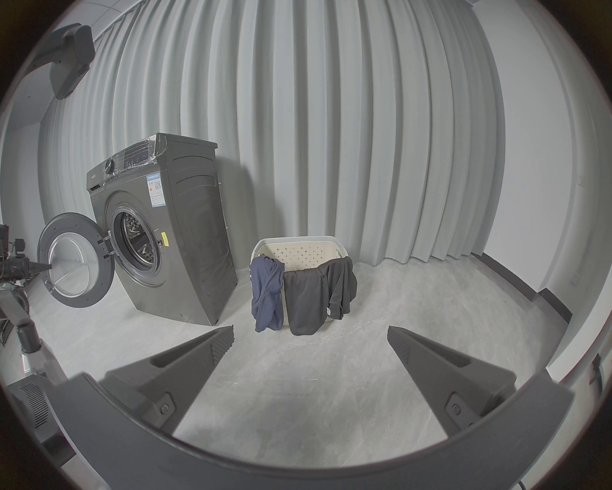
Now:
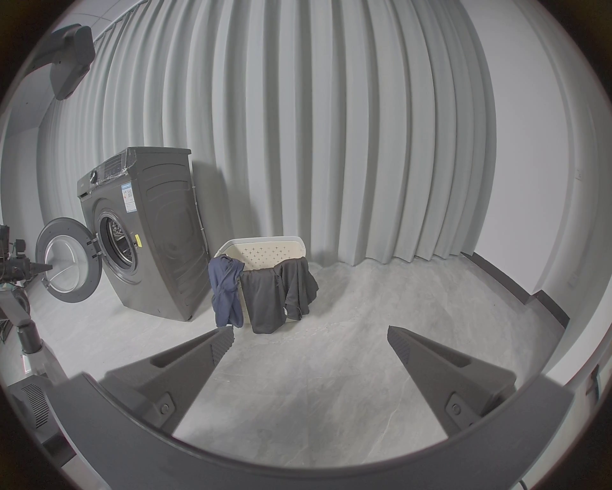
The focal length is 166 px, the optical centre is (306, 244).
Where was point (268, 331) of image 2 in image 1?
[309, 332]
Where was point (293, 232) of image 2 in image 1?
[320, 232]
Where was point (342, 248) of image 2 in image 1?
[364, 248]
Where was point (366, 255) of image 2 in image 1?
[385, 255]
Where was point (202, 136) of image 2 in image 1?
[227, 131]
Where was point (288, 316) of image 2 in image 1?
[330, 316]
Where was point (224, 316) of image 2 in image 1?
[267, 319]
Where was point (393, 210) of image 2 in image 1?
[414, 212]
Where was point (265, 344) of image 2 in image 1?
[303, 346]
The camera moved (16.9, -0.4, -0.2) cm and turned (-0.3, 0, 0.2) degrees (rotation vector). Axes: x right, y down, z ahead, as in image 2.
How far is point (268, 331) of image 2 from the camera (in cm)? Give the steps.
Match in image 1: (309, 332)
Lens distortion: too large to triangulate
Depth ~ 61.5 cm
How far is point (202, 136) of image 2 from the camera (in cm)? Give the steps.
Match in image 1: (227, 131)
Lens distortion: too large to triangulate
Depth ~ 79.4 cm
